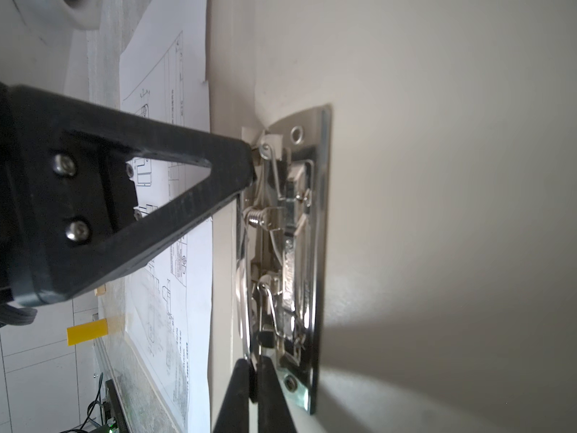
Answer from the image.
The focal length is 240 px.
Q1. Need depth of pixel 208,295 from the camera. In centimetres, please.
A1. 14.4 centimetres.

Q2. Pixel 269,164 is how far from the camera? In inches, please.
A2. 3.8 inches.

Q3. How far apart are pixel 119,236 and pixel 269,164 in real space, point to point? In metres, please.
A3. 0.060 metres.

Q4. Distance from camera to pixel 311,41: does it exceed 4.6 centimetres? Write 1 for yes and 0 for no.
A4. 1

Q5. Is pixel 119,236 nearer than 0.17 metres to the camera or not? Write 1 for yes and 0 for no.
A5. 1

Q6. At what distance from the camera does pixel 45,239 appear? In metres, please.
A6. 0.065 metres.

